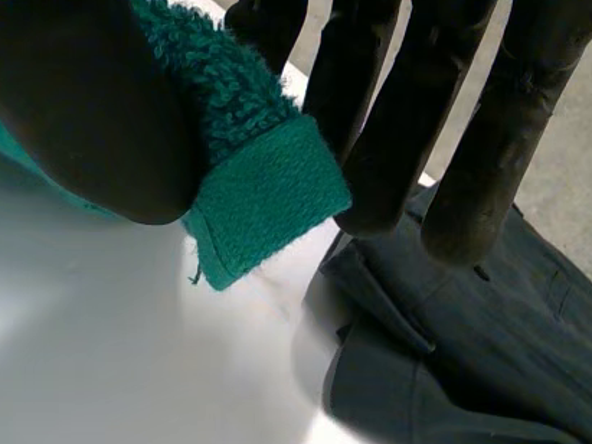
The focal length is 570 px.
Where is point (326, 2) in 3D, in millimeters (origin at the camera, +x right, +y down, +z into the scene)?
(31, -228, 603)

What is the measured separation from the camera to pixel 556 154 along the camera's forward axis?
0.591 meters

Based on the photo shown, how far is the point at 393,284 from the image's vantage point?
0.228m

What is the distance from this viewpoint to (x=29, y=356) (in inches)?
6.68

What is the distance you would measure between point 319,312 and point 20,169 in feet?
0.492

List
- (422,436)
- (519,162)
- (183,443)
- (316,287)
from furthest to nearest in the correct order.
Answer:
1. (316,287)
2. (422,436)
3. (183,443)
4. (519,162)

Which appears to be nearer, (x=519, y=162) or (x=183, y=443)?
(x=519, y=162)

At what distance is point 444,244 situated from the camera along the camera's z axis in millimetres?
119

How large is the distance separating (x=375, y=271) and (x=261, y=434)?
0.078 metres

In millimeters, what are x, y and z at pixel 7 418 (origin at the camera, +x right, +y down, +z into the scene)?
(-79, 54, 152)

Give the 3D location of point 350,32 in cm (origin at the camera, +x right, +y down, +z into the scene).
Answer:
(1.3, -4.5, 13.7)

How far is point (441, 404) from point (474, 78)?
446 millimetres

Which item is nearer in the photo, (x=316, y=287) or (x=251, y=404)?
(x=251, y=404)

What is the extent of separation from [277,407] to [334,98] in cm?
12.8

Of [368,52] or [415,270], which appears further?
[415,270]

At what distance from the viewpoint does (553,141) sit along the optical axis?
588mm

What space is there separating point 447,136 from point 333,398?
0.446 meters

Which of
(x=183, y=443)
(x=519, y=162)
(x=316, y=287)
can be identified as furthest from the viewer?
(x=316, y=287)

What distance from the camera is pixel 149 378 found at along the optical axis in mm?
190

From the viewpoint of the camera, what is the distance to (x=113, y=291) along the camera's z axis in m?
0.210

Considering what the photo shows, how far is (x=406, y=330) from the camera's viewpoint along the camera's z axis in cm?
22.8

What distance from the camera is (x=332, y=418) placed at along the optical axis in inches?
9.02

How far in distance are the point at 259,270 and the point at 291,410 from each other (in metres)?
0.080
